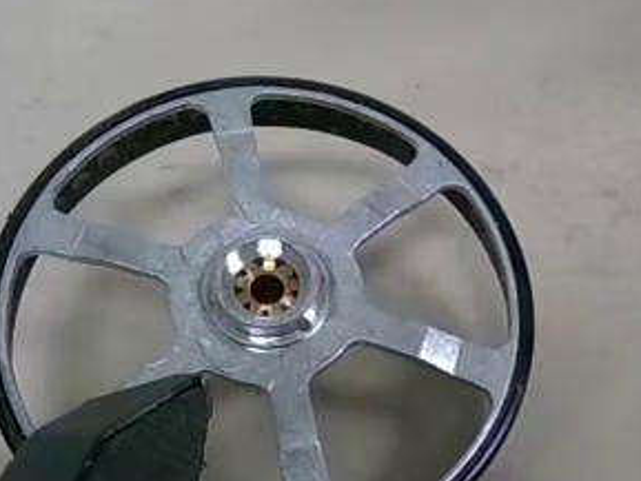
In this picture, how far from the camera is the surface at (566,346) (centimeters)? 15.0 cm
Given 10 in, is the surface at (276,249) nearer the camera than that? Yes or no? Yes
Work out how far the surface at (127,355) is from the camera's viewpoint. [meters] 0.162 m
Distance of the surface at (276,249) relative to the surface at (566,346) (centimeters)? 5.4 cm
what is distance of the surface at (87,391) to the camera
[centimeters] 15.7 cm
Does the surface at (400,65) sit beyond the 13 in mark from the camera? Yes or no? No
